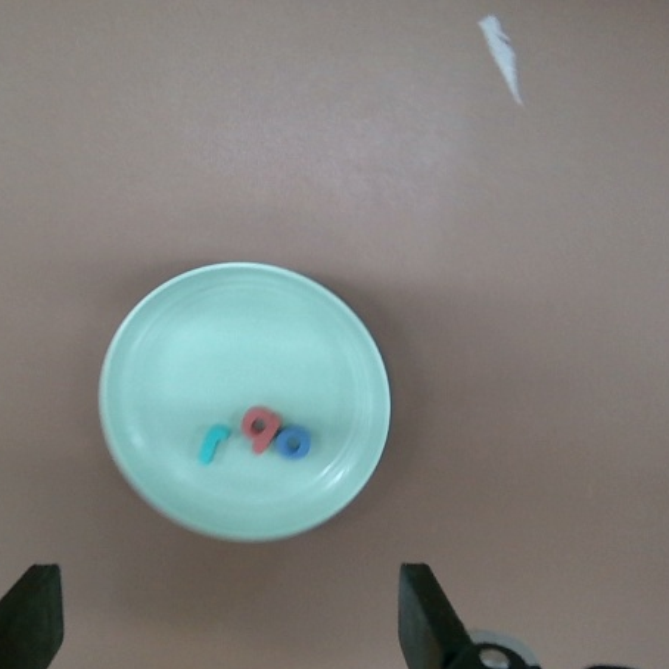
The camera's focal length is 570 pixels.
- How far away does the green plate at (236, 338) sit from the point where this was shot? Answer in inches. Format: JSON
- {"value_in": 15.6}
